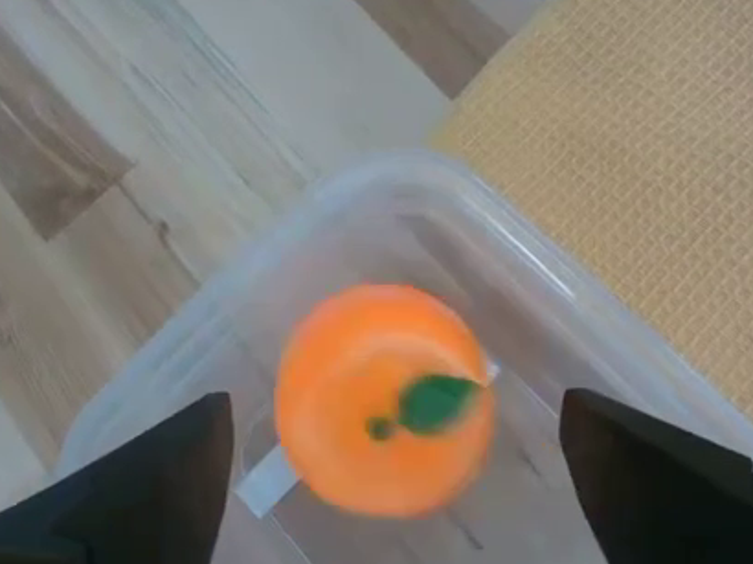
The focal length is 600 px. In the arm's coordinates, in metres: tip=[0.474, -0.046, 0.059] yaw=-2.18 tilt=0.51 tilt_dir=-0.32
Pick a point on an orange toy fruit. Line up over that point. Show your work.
Orange toy fruit: pixel (382, 423)
Spot straight below the gripper: (406, 409)
Error right in the picture: about -0.005 m
Error up in the picture: about -0.003 m
Picture right, in the arm's axes = (cos(yaw), sin(yaw)) = (cos(-2.18), sin(-2.18)) = (-0.572, -0.820)
Picture up, in the arm's axes = (-sin(yaw), cos(yaw)) = (0.820, -0.572)
Move = error right * picture right + error up * picture up = -0.005 * (-0.572, -0.820) + (-0.003) * (0.820, -0.572) = (0.000, 0.006) m
Target = tip + move = (0.474, -0.046) + (0.000, 0.006) = (0.474, -0.040) m
Distance to move = sqrt(0.000^2 + 0.006^2) = 0.006 m
Lined up before moving (within 0.02 m)? 0.006 < 0.02, so yes
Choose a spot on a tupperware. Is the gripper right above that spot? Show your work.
Tupperware: pixel (359, 195)
Spot straight below the gripper: (406, 409)
Error right in the picture: about -0.010 m
Error up in the picture: about 0.048 m
Picture right, in the arm's axes = (cos(yaw), sin(yaw)) = (cos(-2.18), sin(-2.18)) = (-0.572, -0.820)
Picture up, in the arm's axes = (-sin(yaw), cos(yaw)) = (0.820, -0.572)
Move = error right * picture right + error up * picture up = -0.010 * (-0.572, -0.820) + 0.048 * (0.820, -0.572) = (0.045, -0.019) m
Target = tip + move = (0.474, -0.046) + (0.045, -0.019) = (0.519, -0.065) m
Distance to move = sqrt(0.045^2 + (-0.019)^2) = 0.049 m
Lined up (within 0.02 m)? 0.049 >= 0.02, so no
